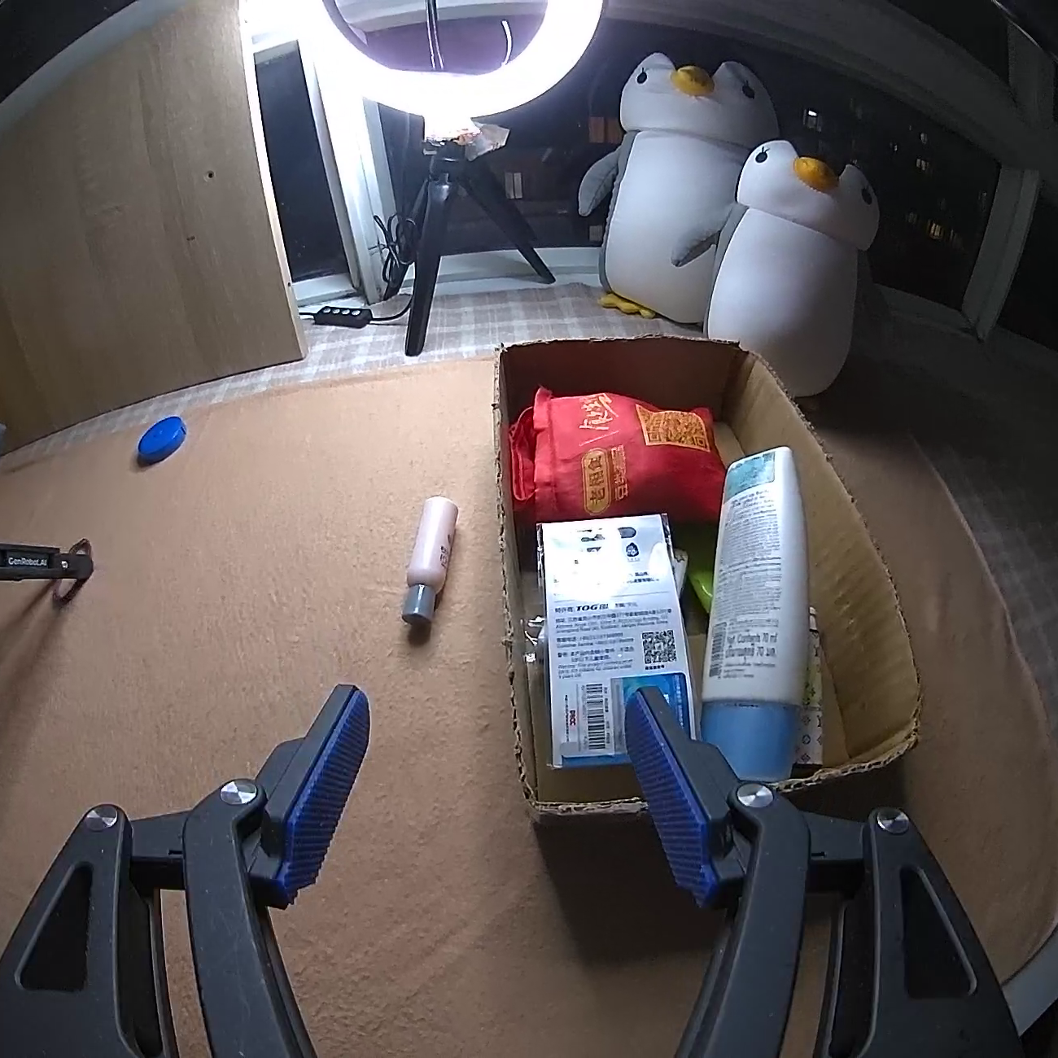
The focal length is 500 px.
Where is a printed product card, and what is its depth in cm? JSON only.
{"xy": [616, 637], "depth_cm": 19.5}
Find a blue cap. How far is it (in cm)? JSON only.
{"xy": [164, 435], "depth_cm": 36.9}
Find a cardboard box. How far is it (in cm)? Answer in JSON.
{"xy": [869, 681], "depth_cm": 18.3}
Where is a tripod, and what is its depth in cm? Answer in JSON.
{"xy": [453, 170], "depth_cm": 33.3}
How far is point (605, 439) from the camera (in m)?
0.240
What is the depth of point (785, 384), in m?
0.319
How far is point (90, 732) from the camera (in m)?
0.227
